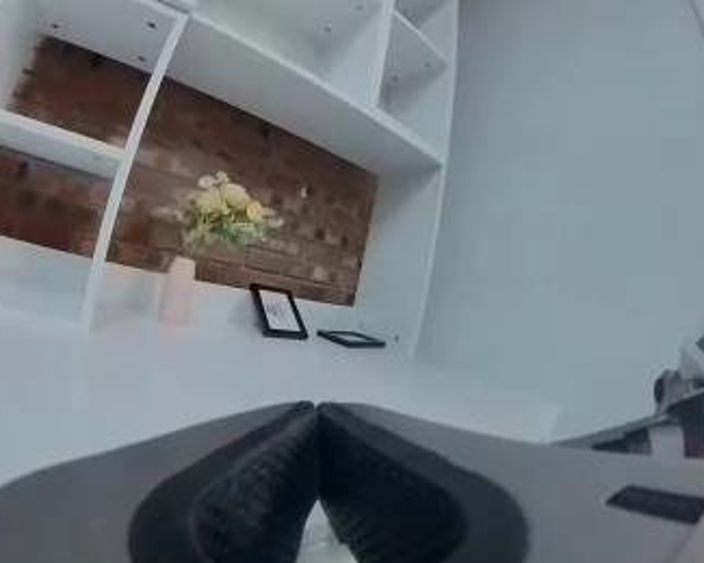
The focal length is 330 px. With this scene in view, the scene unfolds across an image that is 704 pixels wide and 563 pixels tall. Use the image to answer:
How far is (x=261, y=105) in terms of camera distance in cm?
64.1

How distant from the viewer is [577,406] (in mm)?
802

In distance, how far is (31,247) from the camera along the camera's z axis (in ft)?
1.407

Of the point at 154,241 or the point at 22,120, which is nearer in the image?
the point at 22,120

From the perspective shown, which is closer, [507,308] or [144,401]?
[144,401]

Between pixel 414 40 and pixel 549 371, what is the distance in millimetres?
981

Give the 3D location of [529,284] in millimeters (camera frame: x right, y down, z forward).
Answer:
(536, 19, 945)

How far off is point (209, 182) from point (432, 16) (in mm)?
944

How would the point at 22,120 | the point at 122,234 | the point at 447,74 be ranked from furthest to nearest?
1. the point at 447,74
2. the point at 122,234
3. the point at 22,120

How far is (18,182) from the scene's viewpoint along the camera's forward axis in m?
0.435

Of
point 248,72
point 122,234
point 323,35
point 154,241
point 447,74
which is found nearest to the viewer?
point 248,72

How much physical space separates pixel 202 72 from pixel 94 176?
0.321 metres

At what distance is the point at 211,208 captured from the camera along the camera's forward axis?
1.816 ft

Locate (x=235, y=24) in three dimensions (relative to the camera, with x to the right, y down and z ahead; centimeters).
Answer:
(-26.9, -61.1, 60.4)

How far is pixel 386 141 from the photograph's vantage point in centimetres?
73.9

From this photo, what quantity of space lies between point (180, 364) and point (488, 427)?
0.411 metres

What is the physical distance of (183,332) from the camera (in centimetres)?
51.2

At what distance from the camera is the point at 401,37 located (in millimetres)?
725

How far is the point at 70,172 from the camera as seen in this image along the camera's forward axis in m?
0.504

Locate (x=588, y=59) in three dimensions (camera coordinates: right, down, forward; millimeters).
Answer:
(805, -693, 820)

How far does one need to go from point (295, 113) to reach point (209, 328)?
1.645ft

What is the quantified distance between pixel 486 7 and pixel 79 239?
1.710 metres
